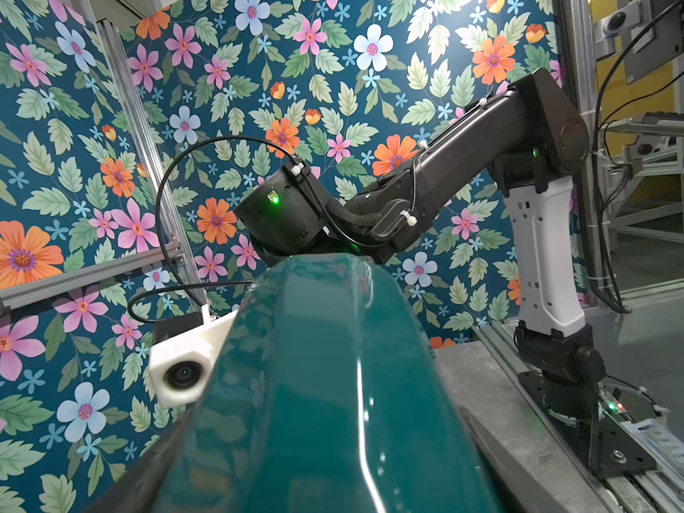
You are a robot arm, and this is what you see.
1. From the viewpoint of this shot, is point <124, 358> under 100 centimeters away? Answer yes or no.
Yes
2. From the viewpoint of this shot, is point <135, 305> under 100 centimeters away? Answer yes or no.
Yes
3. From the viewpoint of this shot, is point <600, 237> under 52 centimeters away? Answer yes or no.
No
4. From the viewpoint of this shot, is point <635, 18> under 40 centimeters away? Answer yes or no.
No
